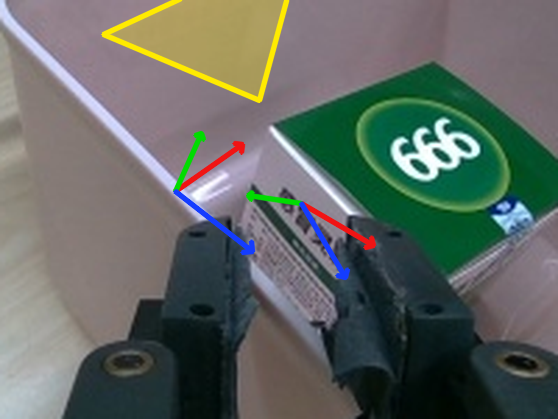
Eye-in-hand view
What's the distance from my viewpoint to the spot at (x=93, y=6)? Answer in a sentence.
The camera is separated from the spot at (x=93, y=6) by 18.0 centimetres.
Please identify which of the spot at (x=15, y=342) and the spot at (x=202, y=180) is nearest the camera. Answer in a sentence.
Of the two, the spot at (x=15, y=342) and the spot at (x=202, y=180), the one nearest the camera is the spot at (x=15, y=342).
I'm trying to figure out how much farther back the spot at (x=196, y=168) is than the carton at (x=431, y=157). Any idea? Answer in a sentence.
The range offset of the spot at (x=196, y=168) beyond the carton at (x=431, y=157) is 5.6 centimetres.
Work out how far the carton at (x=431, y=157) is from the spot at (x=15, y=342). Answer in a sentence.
The segment joining the carton at (x=431, y=157) and the spot at (x=15, y=342) has a length of 16.4 centimetres.
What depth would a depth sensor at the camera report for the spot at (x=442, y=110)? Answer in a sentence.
As far as I can tell, the spot at (x=442, y=110) is 23.2 centimetres from the camera.
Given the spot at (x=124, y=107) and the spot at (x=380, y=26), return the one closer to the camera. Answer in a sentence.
Of the spot at (x=124, y=107) and the spot at (x=380, y=26), the lower depth value goes to the spot at (x=124, y=107).
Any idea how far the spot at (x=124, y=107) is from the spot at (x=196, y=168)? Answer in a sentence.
The spot at (x=196, y=168) lies at a distance from the spot at (x=124, y=107) of about 6.1 centimetres.
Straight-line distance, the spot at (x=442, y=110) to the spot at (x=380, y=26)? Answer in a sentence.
The straight-line distance between the spot at (x=442, y=110) and the spot at (x=380, y=26) is 7.9 centimetres.
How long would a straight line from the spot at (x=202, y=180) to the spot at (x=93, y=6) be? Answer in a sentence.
From the spot at (x=202, y=180) to the spot at (x=93, y=6) it is 10.8 centimetres.
